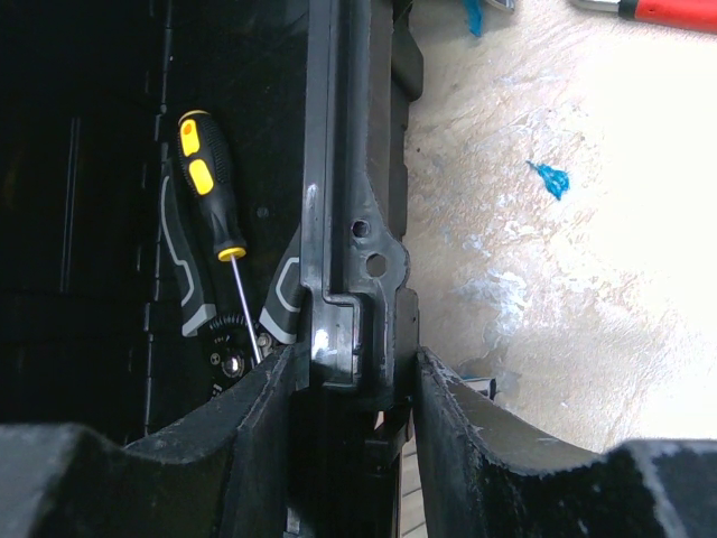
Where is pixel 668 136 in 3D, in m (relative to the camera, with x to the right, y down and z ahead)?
(0.120, -0.051, 0.187)

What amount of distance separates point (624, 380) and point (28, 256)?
24.0 cm

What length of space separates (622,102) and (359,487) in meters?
0.178

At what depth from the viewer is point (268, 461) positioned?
0.296 feet

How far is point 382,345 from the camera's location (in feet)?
0.396

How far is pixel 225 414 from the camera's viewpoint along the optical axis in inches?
3.49

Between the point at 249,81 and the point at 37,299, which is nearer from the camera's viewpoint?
the point at 37,299

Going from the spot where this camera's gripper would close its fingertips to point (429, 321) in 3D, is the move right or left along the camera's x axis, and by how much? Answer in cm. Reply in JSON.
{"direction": "right", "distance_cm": 3.3}

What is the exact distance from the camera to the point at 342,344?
0.120 meters

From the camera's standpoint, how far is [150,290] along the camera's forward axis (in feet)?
0.790

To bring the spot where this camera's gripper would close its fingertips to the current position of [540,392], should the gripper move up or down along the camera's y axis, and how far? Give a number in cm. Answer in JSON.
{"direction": "down", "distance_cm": 2.3}

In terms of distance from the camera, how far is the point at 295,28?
0.759 ft

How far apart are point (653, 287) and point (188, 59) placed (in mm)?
243

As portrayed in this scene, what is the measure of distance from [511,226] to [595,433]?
90 mm

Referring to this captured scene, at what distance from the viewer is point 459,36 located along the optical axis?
22.8 cm

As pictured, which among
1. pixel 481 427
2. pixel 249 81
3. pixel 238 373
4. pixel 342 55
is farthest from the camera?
pixel 249 81

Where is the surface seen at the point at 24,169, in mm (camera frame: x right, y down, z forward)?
(-133, -39, 193)

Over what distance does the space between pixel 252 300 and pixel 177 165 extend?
0.279ft

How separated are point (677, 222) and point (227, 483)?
0.189 m

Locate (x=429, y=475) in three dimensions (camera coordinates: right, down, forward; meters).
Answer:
(0.016, 0.046, 0.106)

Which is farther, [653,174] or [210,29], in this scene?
[210,29]

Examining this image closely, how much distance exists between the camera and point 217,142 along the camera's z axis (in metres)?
0.235

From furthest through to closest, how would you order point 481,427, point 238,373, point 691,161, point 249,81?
point 249,81, point 238,373, point 691,161, point 481,427

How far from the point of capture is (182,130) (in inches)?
9.42

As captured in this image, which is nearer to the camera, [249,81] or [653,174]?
[653,174]

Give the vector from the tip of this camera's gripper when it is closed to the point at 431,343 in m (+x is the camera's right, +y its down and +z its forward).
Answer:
(0.034, 0.006, 0.074)

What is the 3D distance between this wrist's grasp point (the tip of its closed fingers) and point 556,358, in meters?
0.097
